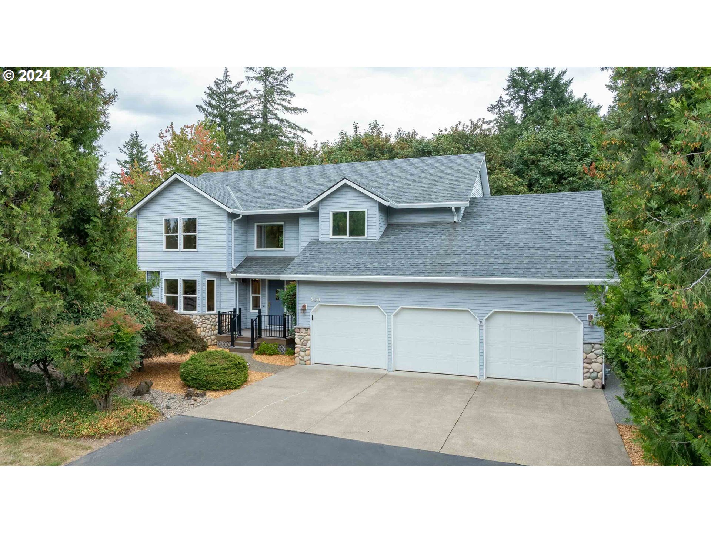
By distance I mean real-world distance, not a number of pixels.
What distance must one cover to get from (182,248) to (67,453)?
1112cm

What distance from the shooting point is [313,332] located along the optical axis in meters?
13.7

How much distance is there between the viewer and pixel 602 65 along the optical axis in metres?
7.07

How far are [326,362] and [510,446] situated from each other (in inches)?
280

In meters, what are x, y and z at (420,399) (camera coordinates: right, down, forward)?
(1.54, 3.13, 10.13)

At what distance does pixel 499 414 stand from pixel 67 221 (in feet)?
33.2

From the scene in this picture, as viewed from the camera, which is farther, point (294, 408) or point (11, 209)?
point (294, 408)

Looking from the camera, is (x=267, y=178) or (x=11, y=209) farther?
(x=267, y=178)

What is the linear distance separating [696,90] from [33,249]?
34.6 ft

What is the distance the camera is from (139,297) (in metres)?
12.0

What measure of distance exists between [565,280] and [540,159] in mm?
14852

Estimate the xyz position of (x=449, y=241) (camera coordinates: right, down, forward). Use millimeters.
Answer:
(2971, -803, 13641)

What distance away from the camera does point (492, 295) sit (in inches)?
464

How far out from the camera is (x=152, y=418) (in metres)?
8.84

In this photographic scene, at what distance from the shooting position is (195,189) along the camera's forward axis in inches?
665

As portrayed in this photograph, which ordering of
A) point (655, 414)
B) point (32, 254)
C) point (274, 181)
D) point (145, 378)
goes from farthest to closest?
point (274, 181)
point (145, 378)
point (32, 254)
point (655, 414)

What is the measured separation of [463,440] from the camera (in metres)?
7.70

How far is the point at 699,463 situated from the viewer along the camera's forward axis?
18.5 ft

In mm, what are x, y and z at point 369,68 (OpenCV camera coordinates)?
(472, -6919, 15039)

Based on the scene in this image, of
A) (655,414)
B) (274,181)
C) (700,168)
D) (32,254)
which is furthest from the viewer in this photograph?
(274,181)

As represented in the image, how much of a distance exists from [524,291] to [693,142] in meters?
6.83

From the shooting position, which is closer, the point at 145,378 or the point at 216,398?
the point at 216,398

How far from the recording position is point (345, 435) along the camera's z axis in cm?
795
